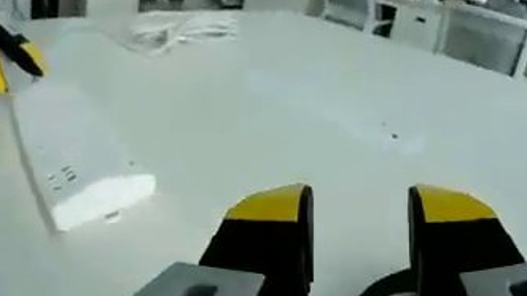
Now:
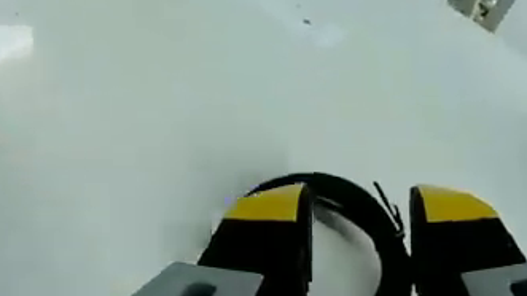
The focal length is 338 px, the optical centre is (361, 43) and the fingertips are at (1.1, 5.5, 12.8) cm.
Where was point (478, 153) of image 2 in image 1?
out of view
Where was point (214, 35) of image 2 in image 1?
[310, 163]
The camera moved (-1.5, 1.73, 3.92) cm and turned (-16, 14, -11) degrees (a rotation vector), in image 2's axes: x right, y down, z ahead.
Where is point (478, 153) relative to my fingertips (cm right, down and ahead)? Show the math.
Same point in image 1: out of view, so can't triangulate
Depth ~ 32.7 cm
Right of the camera ~ 12.3 cm
Down from the camera ~ 11.6 cm
From the fingertips = (right, down, depth) - fingertips = (12.3, 11.6, 32.7) - (1.1, 5.5, 12.8) = (11.2, 6.1, 19.9) cm
If I closed now, would that point be between the fingertips? no
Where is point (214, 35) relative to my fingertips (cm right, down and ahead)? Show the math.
Same point in image 1: (310, 163)
Lens distortion: too large to triangulate
Depth ~ 28.6 cm
Right of the camera ~ -13.4 cm
Down from the camera ~ -0.7 cm
From the fingertips = (right, down, depth) - fingertips = (-13.4, -0.7, 28.6) - (1.1, 5.5, 12.8) = (-14.5, -6.2, 15.8) cm
If I closed now, would that point be between the fingertips? no
